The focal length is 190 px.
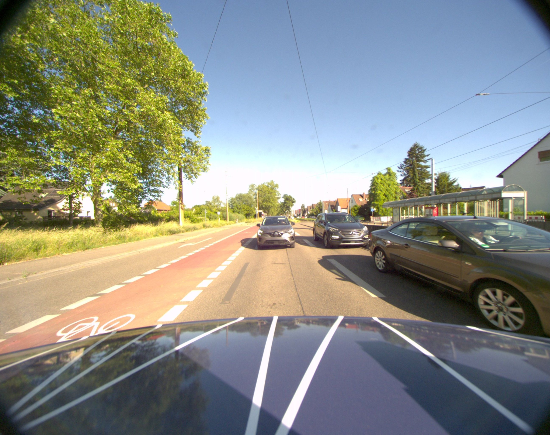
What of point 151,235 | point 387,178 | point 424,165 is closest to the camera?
point 151,235

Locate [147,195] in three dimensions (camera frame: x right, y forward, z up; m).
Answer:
(-11.62, 17.41, 2.17)

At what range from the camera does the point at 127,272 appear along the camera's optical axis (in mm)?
6429

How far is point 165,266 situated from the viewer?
22.9ft

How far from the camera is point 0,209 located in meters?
28.1

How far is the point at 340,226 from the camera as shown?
29.6 ft

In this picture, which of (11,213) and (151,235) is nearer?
(151,235)

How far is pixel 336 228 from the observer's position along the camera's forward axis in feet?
28.4

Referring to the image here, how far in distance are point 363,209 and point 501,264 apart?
178ft

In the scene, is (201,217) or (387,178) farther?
(387,178)

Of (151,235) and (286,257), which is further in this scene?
(151,235)

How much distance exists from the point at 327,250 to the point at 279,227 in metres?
2.52

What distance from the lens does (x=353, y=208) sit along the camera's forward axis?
6584 centimetres

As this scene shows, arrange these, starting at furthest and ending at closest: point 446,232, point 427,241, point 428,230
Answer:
point 427,241, point 428,230, point 446,232

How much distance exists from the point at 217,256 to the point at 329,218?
585cm

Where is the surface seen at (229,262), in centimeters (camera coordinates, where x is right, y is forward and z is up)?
(-177, 731, -161)

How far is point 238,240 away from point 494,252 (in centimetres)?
1248

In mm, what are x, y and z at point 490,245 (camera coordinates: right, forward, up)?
(4063, 3657, -487)

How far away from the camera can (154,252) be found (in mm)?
9977

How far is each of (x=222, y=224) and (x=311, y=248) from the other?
2552 centimetres

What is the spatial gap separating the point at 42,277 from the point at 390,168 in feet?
183

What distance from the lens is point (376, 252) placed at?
5235 millimetres

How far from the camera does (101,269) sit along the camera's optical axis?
6.81 m
